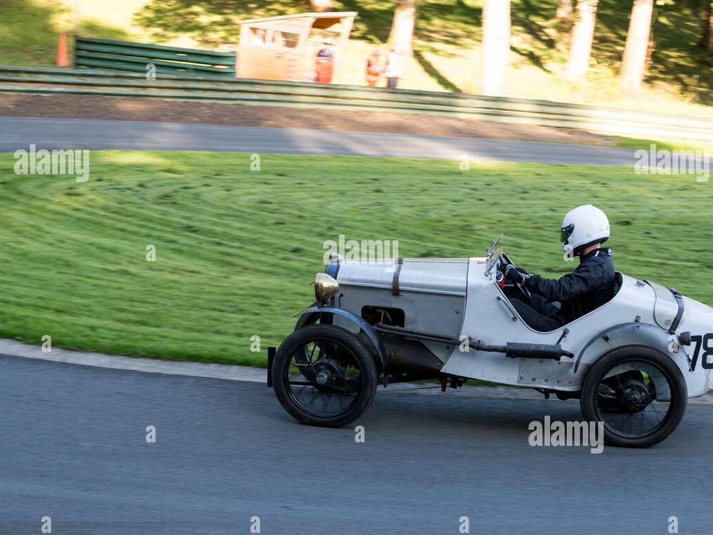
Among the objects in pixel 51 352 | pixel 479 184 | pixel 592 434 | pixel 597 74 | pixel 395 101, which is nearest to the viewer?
pixel 592 434

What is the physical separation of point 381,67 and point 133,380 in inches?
890

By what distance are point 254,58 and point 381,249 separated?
16.8 meters

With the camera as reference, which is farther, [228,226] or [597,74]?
[597,74]

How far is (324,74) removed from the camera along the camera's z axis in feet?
93.2

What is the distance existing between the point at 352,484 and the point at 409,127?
58.1ft

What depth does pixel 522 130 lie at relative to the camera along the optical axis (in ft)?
78.9

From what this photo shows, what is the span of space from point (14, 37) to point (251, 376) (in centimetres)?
2661

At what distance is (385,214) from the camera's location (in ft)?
45.1

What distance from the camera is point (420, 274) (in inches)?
276

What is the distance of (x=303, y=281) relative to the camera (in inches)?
427

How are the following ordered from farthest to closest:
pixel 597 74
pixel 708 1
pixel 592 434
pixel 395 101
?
pixel 708 1 → pixel 597 74 → pixel 395 101 → pixel 592 434

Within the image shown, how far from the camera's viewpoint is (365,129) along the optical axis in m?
22.2

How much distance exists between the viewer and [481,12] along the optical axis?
41229 millimetres

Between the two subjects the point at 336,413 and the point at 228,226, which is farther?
the point at 228,226

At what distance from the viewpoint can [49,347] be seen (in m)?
8.28

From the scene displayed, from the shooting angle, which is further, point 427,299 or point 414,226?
point 414,226

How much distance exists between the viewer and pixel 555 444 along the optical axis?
6.85 m

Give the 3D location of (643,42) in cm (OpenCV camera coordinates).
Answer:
(989, -777, 3374)

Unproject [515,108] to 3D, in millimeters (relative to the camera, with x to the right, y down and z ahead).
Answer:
(4030, -4028, 24739)

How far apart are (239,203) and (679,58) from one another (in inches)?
1294

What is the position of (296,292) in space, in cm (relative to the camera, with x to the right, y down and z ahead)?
(-64, 27, 1043)

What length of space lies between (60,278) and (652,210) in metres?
9.16
